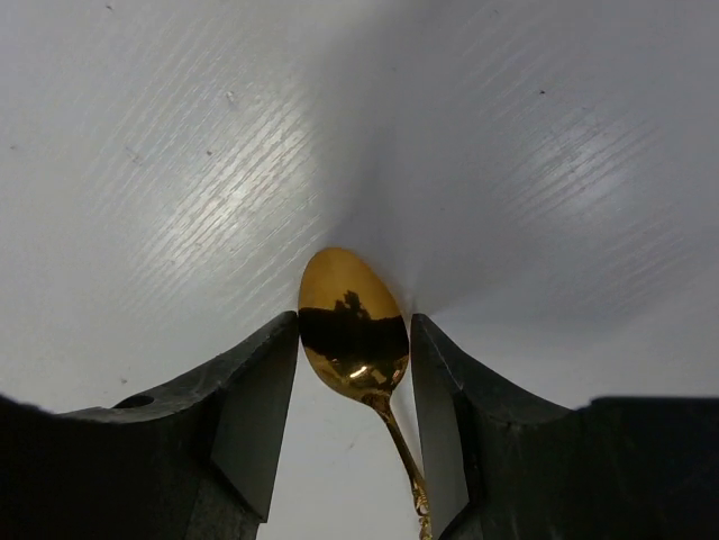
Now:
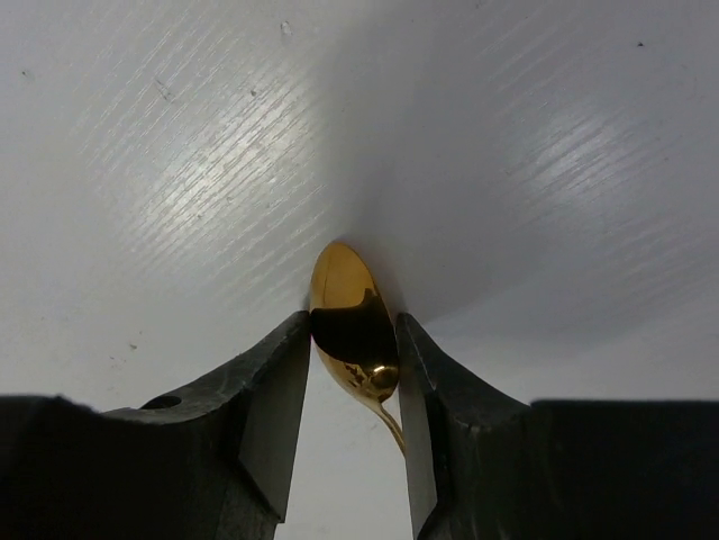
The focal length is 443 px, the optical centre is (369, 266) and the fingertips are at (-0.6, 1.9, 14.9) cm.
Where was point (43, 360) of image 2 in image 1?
[44, 396]
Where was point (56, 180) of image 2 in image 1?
[46, 236]
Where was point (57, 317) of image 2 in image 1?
[55, 357]
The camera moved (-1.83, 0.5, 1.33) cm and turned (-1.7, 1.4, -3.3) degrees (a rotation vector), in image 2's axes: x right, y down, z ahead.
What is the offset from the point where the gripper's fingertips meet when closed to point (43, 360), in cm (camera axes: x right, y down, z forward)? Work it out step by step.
In image 1: (44, 396)
Lens distortion: small
Corrected for the turn = (44, 396) rotated by (1.7, -1.4, 3.3) degrees = (23, 365)
Shift in x = 23 - 43 = -20 px
Pixels from centre = 23 - 369 = -346 px
Depth = (focal length * move right - pixels from centre * move ahead) / shift = (443 * (-1.83) - (-346) * 1.33) / (-20) = (-810.69 - (-460.18)) / (-20) = -350.51 / (-20) = 17.5 cm
Right of the camera ~ -13.1 cm
Down from the camera ~ 3.8 cm
Offset = (right, down, depth) - fingertips = (-13.1, 3.8, 17.5) - (-0.6, 1.9, 14.9) = (-12.5, 1.9, 2.6) cm
Would closing now pinch that exact spot? no
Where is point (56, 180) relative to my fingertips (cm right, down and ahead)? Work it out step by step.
In image 1: (46, 236)
Lens distortion: small, but the shift is too small to rely on once the turn is undone
Depth by eye ~ 13.2 cm
Right of the camera ~ -9.5 cm
Down from the camera ~ -2.6 cm
Offset = (right, down, depth) - fingertips = (-9.5, -2.6, 13.2) - (-0.6, 1.9, 14.9) = (-8.9, -4.5, -1.7) cm
Would closing now pinch that exact spot? no
